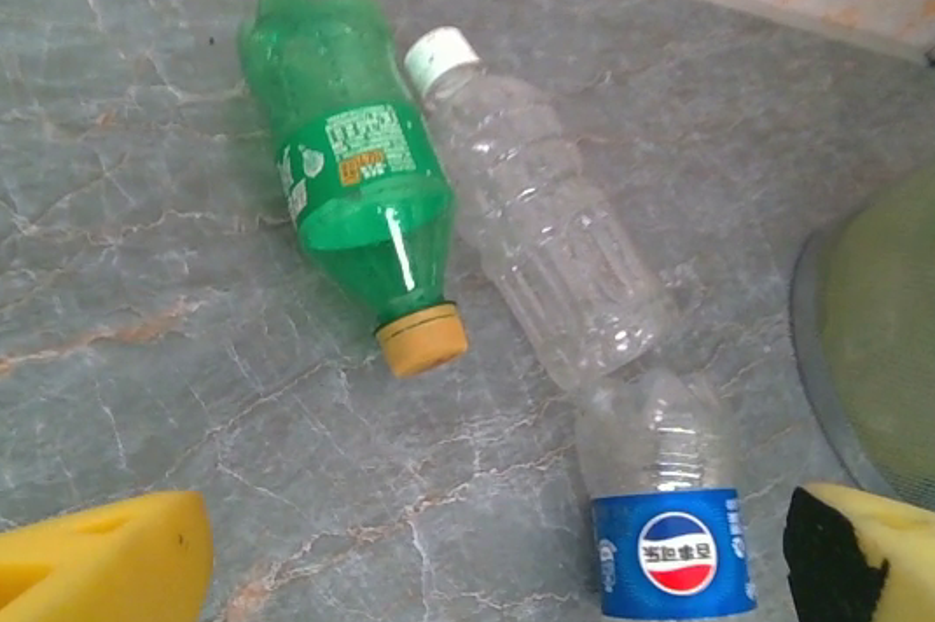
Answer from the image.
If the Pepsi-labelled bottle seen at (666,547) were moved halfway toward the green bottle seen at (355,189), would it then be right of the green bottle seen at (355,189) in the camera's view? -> yes
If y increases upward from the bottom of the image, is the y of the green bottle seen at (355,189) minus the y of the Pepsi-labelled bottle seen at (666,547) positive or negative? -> positive
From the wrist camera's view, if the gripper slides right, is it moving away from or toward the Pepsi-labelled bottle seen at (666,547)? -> toward
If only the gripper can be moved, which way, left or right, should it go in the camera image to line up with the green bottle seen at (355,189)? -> left
